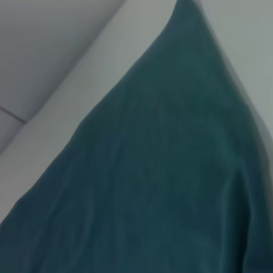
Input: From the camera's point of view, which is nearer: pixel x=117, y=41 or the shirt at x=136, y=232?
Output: the shirt at x=136, y=232
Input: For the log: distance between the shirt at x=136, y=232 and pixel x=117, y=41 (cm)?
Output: 42.0 centimeters
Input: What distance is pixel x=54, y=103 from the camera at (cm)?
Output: 94.0 centimeters
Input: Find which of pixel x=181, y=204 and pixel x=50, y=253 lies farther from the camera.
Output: pixel x=50, y=253
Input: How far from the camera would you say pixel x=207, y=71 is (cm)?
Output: 48.8 centimeters
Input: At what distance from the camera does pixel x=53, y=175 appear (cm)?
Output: 70.6 centimeters
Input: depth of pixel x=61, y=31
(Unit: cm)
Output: 92.4 centimeters
